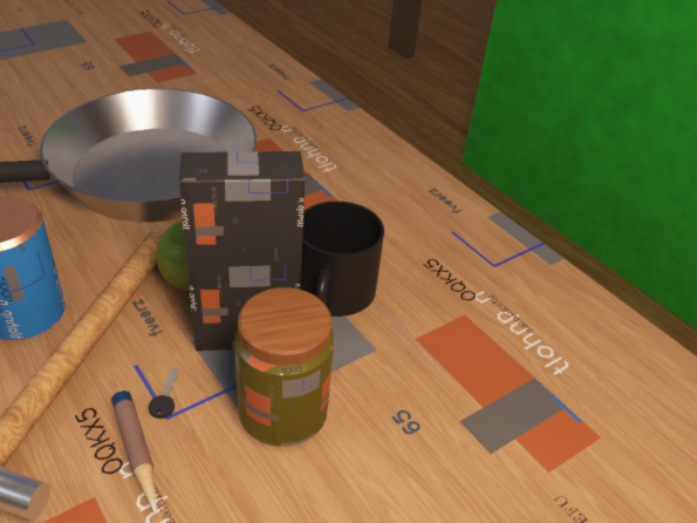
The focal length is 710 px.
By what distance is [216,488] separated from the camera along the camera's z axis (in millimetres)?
527

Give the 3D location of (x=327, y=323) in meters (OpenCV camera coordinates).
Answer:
(-0.015, 0.044, 0.510)

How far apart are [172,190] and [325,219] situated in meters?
0.21

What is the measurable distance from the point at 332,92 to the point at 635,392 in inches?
22.92

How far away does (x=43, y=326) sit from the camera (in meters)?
0.62

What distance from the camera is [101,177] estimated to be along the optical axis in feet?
2.64

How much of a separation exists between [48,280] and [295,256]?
8.70 inches

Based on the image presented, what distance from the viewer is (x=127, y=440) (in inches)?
21.05

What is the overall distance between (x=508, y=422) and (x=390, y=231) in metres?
0.26

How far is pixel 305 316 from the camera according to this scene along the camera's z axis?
51.4 centimetres

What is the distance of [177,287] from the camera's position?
26.20 inches

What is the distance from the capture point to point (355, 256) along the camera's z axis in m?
0.63

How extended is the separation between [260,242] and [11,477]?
24.6 centimetres

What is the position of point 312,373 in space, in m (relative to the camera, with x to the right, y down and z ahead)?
(-0.026, 0.080, 0.506)

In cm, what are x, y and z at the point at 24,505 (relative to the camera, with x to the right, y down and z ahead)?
(-22.4, 16.9, 48.0)

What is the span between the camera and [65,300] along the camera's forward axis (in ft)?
2.17

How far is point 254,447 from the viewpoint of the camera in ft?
1.83
